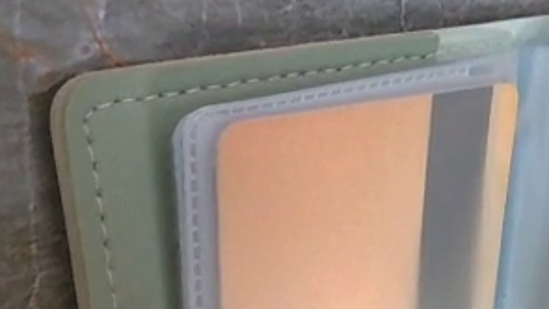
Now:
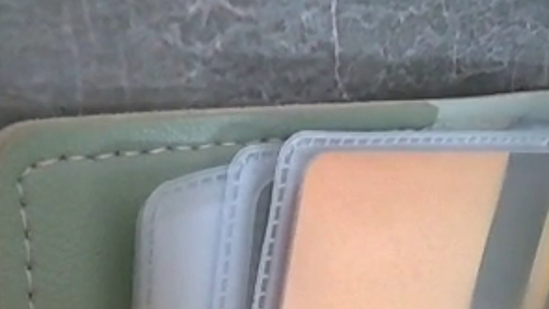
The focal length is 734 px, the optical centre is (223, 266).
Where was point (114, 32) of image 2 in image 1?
out of view
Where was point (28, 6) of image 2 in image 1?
out of view
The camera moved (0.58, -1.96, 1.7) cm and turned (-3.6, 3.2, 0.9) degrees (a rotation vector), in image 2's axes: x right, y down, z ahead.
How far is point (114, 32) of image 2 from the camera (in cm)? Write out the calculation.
Match in image 1: out of view, so can't triangulate
Depth by eye ≈ 6.8 cm
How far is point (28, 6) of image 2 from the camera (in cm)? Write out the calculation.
Match in image 1: out of view, so can't triangulate
Depth by eye ≈ 6.3 cm
